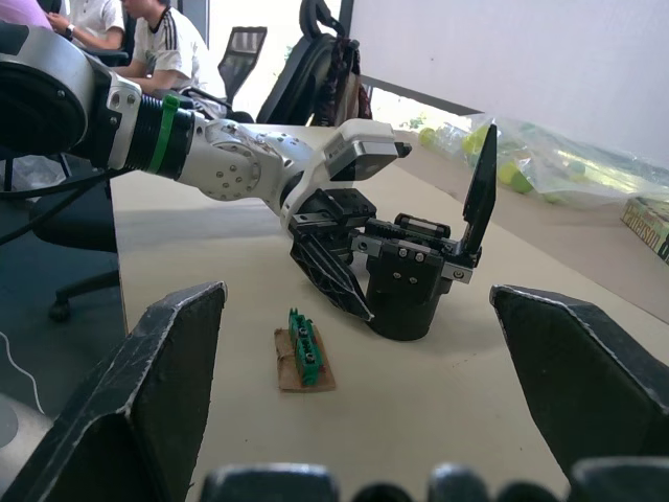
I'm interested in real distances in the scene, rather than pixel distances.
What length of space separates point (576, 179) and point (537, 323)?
1.737 feet

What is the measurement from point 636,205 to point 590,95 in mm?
372

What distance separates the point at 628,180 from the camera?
1.654 feet

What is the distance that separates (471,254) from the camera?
0.242 m

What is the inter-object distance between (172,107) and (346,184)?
0.449 ft

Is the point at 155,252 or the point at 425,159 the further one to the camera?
the point at 425,159

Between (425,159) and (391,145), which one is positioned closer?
(391,145)

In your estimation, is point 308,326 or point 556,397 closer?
point 556,397

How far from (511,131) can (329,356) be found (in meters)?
0.541

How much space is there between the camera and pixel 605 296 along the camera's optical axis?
1.154 feet

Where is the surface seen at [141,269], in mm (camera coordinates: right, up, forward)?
(-140, -14, 296)

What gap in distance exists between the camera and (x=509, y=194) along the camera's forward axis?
0.564m

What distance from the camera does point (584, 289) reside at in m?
0.359

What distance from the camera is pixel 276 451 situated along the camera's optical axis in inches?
7.31

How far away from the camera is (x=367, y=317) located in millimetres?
261

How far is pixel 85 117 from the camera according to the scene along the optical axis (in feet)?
0.820

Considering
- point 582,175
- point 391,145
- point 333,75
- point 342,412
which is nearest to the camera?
point 342,412

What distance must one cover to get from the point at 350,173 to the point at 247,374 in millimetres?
148

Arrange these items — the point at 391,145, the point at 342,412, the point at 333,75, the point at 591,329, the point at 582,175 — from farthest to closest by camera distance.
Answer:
the point at 333,75 → the point at 582,175 → the point at 391,145 → the point at 342,412 → the point at 591,329

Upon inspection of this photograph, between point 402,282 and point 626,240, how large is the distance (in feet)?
1.234

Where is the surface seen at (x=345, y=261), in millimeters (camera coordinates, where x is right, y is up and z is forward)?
(8, -9, 286)

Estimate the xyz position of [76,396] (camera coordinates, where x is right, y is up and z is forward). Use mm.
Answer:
(-37, -21, 59)

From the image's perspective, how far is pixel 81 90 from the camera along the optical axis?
24.5 centimetres
